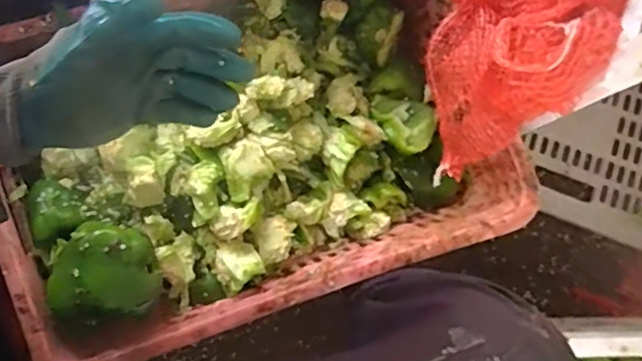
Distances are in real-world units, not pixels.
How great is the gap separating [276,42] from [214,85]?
0.616 feet

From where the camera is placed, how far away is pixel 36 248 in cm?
54.1

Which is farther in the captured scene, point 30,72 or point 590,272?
point 590,272

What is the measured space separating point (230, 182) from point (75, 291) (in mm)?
178

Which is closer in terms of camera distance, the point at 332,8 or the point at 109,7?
the point at 109,7

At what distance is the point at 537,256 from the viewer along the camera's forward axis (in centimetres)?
88.1

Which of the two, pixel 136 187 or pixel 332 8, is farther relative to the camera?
pixel 332 8

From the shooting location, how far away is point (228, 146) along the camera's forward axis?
0.564m

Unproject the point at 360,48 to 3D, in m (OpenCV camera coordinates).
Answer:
(0.043, -0.155, 0.671)

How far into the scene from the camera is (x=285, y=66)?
0.599 meters

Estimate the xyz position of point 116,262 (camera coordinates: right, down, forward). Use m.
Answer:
(-0.191, 0.077, 0.518)

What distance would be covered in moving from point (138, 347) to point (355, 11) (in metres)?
0.431

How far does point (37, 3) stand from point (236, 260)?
0.316 m

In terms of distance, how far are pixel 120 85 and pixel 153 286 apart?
0.722 ft

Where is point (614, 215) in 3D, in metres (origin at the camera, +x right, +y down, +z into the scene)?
(0.400, 0.043, 0.903)

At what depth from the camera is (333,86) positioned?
66.1 cm

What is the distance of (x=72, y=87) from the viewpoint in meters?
0.360

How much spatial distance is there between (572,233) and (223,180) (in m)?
0.563

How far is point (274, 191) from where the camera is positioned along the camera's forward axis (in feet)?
2.002

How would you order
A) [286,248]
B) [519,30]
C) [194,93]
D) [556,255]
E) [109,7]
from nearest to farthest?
[109,7], [194,93], [519,30], [286,248], [556,255]

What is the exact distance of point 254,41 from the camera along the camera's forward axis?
23.45 inches

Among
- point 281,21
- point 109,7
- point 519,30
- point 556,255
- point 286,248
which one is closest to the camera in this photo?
point 109,7

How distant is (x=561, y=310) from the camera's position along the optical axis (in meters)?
0.884
